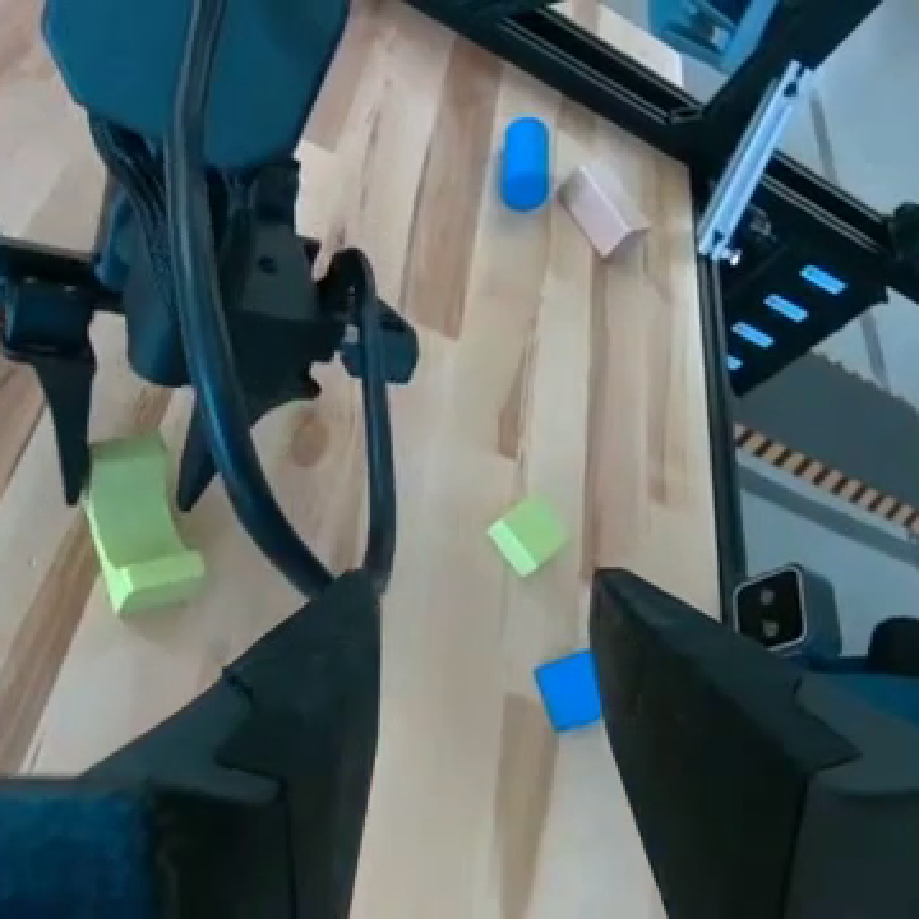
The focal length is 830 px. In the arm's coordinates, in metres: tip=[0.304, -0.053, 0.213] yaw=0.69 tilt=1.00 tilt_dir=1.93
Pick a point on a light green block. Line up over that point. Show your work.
Light green block: pixel (151, 570)
Spot straight below the gripper: (157, 847)
Gap right in the picture: about -0.021 m
Gap up in the picture: about 0.091 m
Picture right, in the arm's axes = (cos(yaw), sin(yaw)) = (cos(0.69), sin(0.69)) = (0.771, 0.637)
Picture up, in the arm's axes = (-sin(yaw), cos(yaw)) = (-0.637, 0.771)
Move = gap right * picture right + gap up * picture up = -0.021 * (0.771, 0.637) + 0.091 * (-0.637, 0.771) = (-0.074, 0.057) m
New position = tip + move = (0.304, -0.053) + (-0.074, 0.057) = (0.230, 0.004) m
Length of the move = sqrt((-0.074)^2 + 0.057^2) = 0.093 m
Lined up before moving (within 0.02 m)? 0.093 >= 0.02, so no
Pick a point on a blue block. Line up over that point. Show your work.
Blue block: pixel (565, 677)
Spot straight below the gripper: (157, 847)
Gap right in the picture: about 0.166 m
Gap up in the picture: about 0.079 m
Picture right, in the arm's axes = (cos(yaw), sin(yaw)) = (cos(0.69), sin(0.69)) = (0.771, 0.637)
Picture up, in the arm's axes = (-sin(yaw), cos(yaw)) = (-0.637, 0.771)
Move = gap right * picture right + gap up * picture up = 0.166 * (0.771, 0.637) + 0.079 * (-0.637, 0.771) = (0.078, 0.167) m
New position = tip + move = (0.304, -0.053) + (0.078, 0.167) = (0.382, 0.114) m
Length of the move = sqrt(0.078^2 + 0.167^2) = 0.184 m
Lined up before moving (within 0.02 m)? 0.184 >= 0.02, so no
